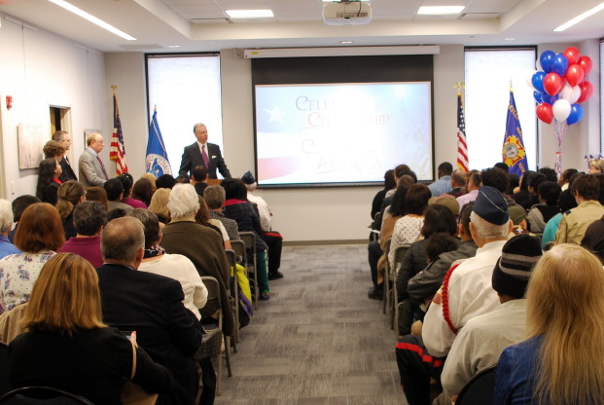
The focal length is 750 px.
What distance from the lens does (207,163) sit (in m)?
10.7

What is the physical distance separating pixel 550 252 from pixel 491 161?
1091 centimetres

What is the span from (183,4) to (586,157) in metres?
6.74

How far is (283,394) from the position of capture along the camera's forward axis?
15.8 feet

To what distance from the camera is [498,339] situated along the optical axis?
8.09 ft

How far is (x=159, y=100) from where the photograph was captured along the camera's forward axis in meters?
12.8

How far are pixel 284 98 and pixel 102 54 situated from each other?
3051mm

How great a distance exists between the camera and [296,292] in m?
8.21

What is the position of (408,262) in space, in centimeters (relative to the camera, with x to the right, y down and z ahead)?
(68, 38, 473)

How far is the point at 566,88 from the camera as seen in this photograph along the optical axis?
10.8 meters

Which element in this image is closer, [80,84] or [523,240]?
[523,240]

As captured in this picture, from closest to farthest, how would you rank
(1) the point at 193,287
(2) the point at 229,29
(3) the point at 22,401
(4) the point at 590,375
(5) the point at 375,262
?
(4) the point at 590,375, (3) the point at 22,401, (1) the point at 193,287, (5) the point at 375,262, (2) the point at 229,29

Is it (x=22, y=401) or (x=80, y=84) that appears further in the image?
(x=80, y=84)

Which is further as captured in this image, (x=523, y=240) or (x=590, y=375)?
(x=523, y=240)

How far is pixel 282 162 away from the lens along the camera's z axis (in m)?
12.4

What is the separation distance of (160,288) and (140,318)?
0.50 ft

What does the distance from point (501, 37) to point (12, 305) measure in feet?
30.9

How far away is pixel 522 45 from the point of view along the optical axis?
485 inches

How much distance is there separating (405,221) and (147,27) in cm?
564

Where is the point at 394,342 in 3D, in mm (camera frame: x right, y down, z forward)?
(736, 1112, 5895)

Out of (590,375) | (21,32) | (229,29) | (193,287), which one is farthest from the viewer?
(229,29)

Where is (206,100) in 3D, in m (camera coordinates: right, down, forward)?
(-1.56, -1.68, 12.72)

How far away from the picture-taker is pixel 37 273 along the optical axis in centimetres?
362
